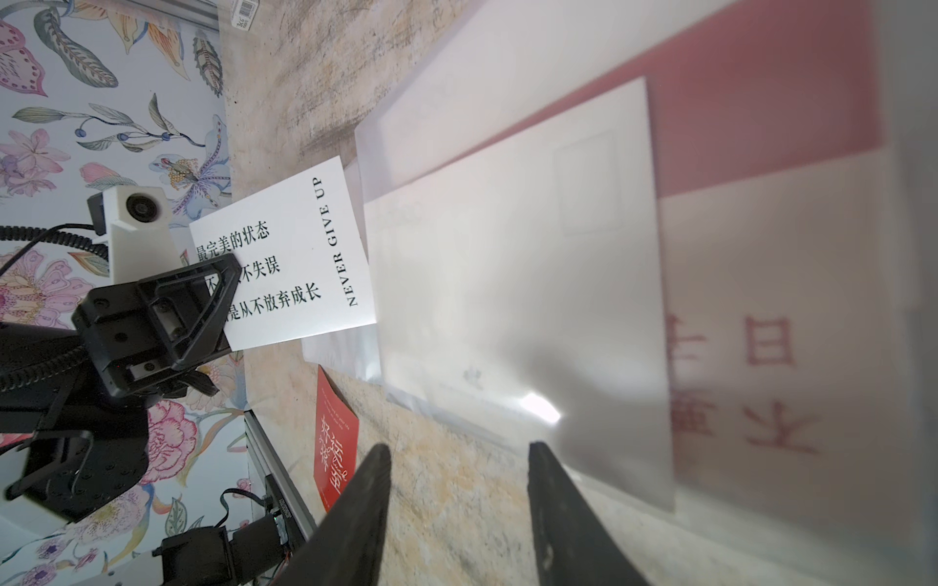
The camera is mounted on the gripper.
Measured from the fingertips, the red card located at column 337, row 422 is 25.4 centimeters away.
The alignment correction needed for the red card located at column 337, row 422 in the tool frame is 11.6 centimeters left and 16.2 centimeters down.
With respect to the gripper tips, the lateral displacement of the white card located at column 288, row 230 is 10.3 centimeters left.
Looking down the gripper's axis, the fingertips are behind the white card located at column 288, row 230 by 12.4 centimeters.
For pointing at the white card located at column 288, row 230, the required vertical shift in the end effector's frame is up.
